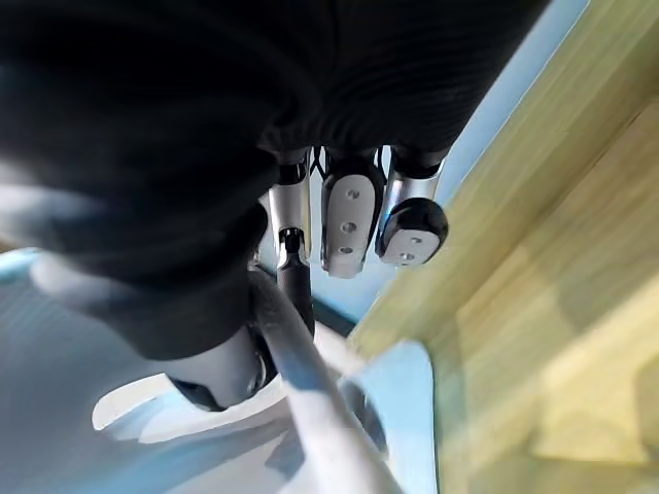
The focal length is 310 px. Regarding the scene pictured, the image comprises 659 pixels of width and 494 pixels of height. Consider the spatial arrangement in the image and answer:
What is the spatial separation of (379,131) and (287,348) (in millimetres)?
56

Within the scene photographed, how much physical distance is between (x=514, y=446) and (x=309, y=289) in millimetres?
118

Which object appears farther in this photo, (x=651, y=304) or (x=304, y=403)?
(x=651, y=304)

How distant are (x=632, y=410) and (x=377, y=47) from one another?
14.1cm

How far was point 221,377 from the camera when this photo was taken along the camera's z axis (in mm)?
75

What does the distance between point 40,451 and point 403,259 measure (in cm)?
13.8

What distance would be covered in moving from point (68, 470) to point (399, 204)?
141 mm

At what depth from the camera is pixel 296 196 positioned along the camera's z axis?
0.114 m

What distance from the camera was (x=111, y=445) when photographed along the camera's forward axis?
0.358 feet

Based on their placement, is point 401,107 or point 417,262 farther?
point 417,262

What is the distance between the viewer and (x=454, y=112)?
6.7cm

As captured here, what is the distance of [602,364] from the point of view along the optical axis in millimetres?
122

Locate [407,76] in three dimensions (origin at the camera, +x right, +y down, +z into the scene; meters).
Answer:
(0.015, -0.032, 0.055)

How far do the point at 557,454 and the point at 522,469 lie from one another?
1.8 cm

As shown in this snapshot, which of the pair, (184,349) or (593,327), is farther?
(593,327)

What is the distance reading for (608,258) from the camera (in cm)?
14.8

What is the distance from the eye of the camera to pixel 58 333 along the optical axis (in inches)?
3.81

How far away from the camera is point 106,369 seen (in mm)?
103

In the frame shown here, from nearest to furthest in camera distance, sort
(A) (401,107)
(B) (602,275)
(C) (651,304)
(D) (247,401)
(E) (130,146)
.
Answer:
(E) (130,146) < (A) (401,107) < (D) (247,401) < (C) (651,304) < (B) (602,275)

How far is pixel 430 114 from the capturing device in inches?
2.61

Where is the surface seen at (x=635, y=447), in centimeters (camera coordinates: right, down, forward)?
(10.3, 6.2, 9.7)

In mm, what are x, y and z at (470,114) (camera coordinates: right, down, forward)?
(34, -33, 71)

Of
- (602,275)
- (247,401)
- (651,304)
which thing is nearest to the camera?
(247,401)
